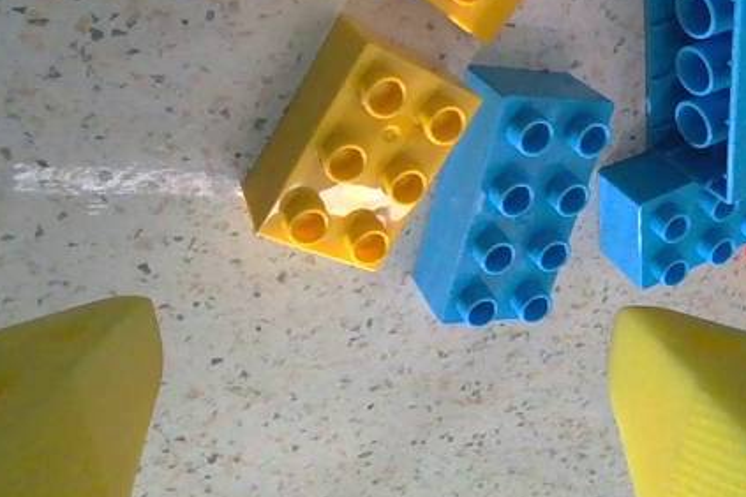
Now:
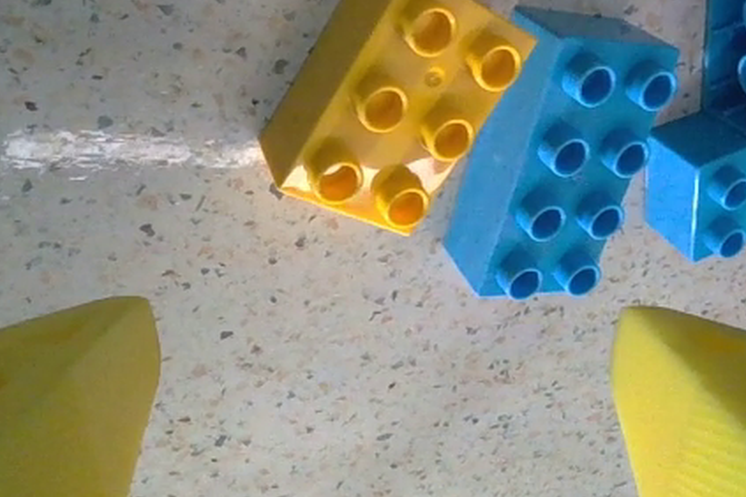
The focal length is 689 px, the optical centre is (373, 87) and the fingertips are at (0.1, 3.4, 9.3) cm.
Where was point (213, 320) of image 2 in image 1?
[205, 348]
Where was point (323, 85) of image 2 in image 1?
[296, 141]
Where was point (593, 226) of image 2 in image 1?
[542, 260]
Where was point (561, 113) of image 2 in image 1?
[507, 162]
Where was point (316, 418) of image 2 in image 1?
[301, 437]
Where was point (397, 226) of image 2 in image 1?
[363, 263]
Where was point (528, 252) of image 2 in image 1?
[485, 284]
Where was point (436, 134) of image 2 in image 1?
[394, 184]
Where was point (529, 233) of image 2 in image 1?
[483, 267]
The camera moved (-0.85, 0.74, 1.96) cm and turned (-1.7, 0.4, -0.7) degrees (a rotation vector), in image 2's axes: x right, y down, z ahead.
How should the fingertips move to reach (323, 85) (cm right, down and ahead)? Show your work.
Match in image 1: (296, 141)
Lens distortion: small
Without the rotation = (296, 141) rotated by (1.7, -0.4, 0.7) degrees = (291, 120)
Parallax in y = 120 − 85 = 35 px
Pixels from centre = 120 − 87 = 33 px
Depth = (focal length × move down − pixels from centre × move ahead) / parallax = (689 × 0.74 − 33 × 1.96) / 35 = (509.86 − 64.68) / 35 = 445.18 / 35 = 12.7 cm
Right of the camera = (x − centre x) × depth / focal length = (323 − 373) × 12.7 / 689 = -0.9 cm
Down from the camera = (y − centre y) × depth / focal length = (85 − 87) × 12.7 / 689 = 0.0 cm
Offset = (right, down, depth) − fingertips = (-0.9, 0.0, 12.7) − (0.1, 3.4, 9.3) = (-1.0, -3.4, 3.4) cm
Would the fingertips close on that exact spot? no
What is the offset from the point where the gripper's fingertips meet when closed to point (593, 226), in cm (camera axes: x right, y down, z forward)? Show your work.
Match in image 1: (542, 260)
Lens distortion: small
Without the rotation = (542, 260) rotated by (1.7, -0.4, 0.7) degrees = (534, 240)
Parallax in x = 534 − 593 = -59 px
Pixels from centre = 534 − 373 = 161 px
Depth = (focal length × move right − pixels from centre × move ahead) / parallax = (689 × (-0.85) − 161 × 1.96) / (-59) = (-585.65 − 315.56) / (-59) = -901.21 / (-59) = 15.3 cm
Right of the camera = (x − centre x) × depth / focal length = (593 − 373) × 15.3 / 689 = 4.9 cm
Down from the camera = (y − centre y) × depth / focal length = (226 − 87) × 15.3 / 689 = 3.1 cm
Offset = (right, down, depth) − fingertips = (4.9, 3.1, 15.3) − (0.1, 3.4, 9.3) = (4.8, -0.3, 6.0) cm
Would the fingertips close on that exact spot? no
